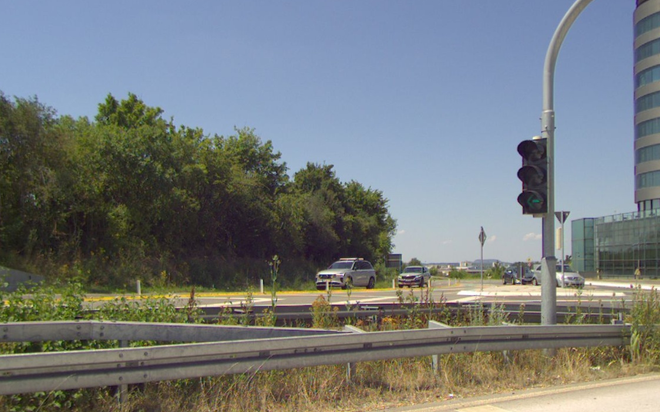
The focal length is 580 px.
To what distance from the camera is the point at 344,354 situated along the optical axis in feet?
20.4

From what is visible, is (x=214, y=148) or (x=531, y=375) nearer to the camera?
(x=531, y=375)

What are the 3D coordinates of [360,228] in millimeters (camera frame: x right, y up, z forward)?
(3097, -2296, 61074)

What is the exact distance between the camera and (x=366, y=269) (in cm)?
3443

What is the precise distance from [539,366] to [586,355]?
1977 mm

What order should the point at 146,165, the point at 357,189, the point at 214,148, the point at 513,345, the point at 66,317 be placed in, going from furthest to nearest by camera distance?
the point at 357,189 > the point at 214,148 > the point at 146,165 > the point at 513,345 > the point at 66,317

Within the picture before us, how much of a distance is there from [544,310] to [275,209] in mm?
30189

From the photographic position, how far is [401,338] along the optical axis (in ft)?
22.2

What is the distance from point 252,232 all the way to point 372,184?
94.1 feet

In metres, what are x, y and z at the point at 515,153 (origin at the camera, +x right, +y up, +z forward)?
(2.85, 0.76, 9.20)

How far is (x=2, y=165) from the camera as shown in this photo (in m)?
25.0

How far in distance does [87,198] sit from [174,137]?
552 centimetres

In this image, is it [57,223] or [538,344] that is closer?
[538,344]

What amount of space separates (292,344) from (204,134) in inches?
1180

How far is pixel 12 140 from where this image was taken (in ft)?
77.1

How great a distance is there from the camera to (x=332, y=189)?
171 feet

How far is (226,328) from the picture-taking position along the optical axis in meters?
5.73

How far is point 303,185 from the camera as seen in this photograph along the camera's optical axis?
54.9 metres

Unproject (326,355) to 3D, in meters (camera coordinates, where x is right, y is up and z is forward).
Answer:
(-0.05, -1.53, 6.07)

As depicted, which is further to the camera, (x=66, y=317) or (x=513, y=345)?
(x=513, y=345)

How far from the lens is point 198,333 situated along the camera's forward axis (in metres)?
5.55

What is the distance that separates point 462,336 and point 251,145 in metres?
32.6

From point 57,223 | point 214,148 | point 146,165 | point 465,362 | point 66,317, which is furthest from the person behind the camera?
point 214,148
